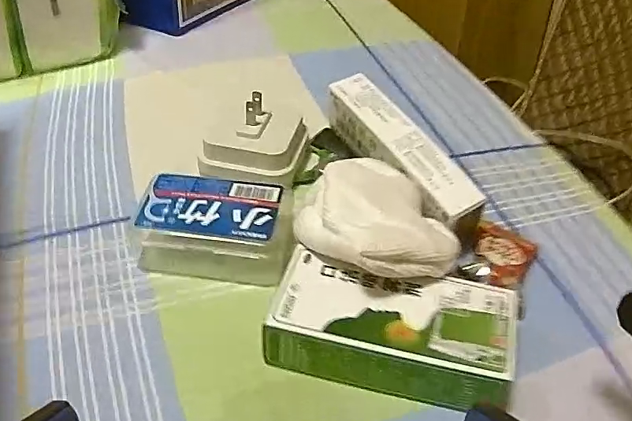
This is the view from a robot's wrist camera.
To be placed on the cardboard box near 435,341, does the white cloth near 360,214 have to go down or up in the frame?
down
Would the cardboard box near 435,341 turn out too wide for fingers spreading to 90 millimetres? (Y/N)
N
